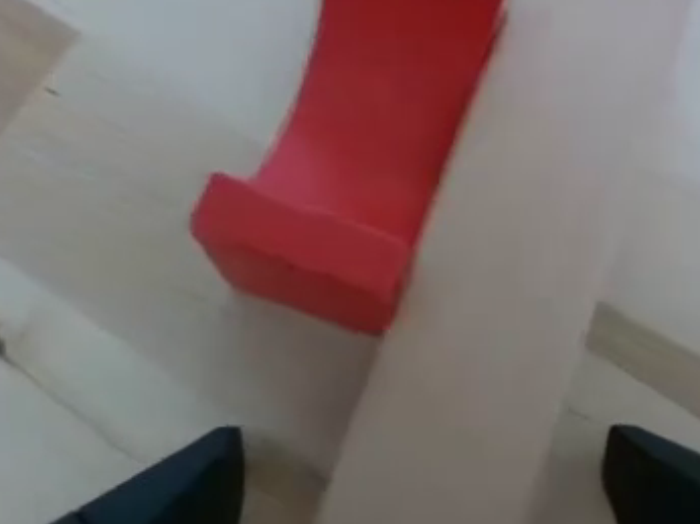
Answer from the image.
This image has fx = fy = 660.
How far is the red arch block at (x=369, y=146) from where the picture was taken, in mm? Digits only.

103

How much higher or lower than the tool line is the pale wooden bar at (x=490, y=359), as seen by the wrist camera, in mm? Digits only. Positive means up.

19

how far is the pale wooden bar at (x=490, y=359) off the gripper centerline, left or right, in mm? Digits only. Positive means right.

9

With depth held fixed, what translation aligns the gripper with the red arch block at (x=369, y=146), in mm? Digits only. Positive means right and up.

(-9, 49)

